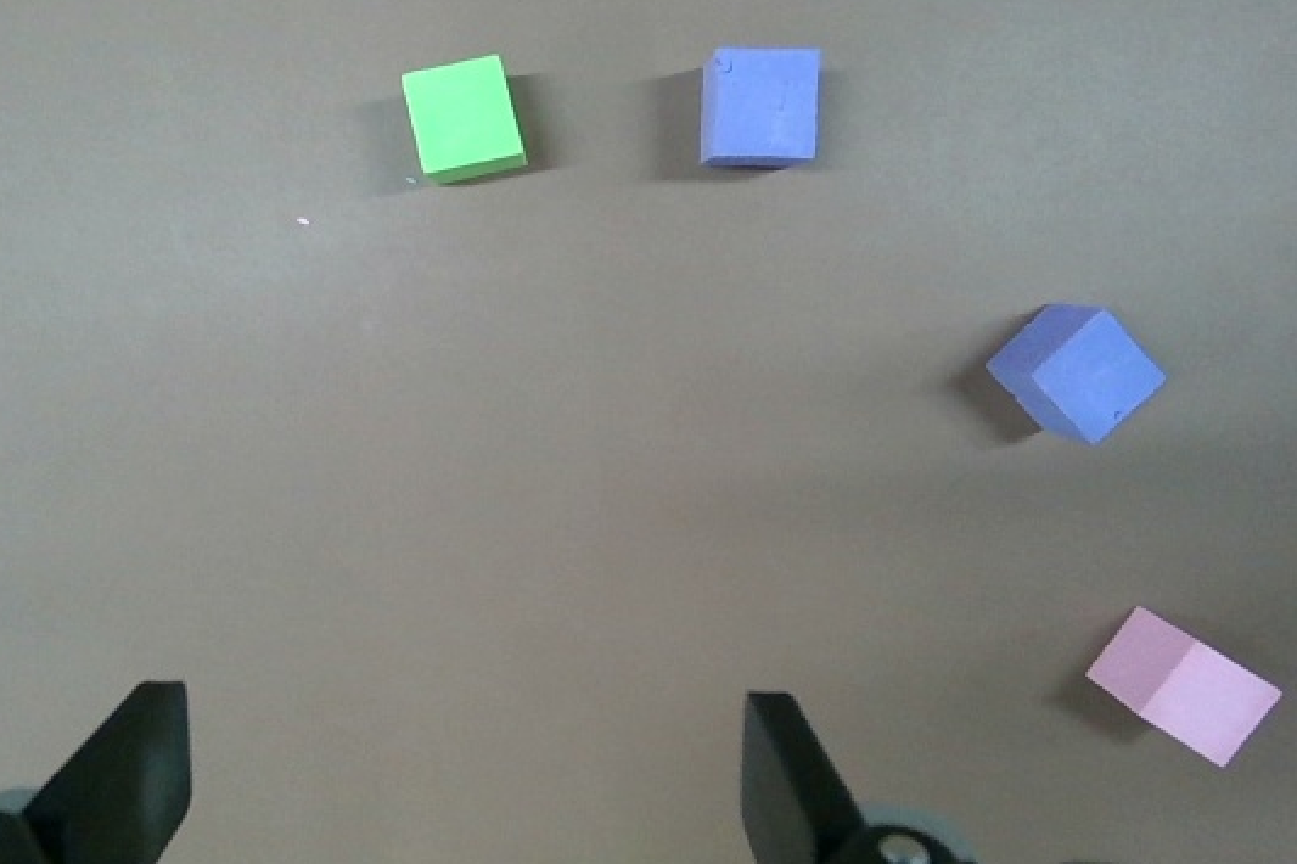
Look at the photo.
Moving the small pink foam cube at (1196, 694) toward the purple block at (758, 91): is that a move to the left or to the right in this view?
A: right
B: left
B
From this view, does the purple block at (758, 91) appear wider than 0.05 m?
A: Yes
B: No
A
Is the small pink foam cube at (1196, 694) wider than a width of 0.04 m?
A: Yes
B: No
A
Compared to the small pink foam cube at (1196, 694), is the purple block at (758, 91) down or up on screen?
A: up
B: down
A
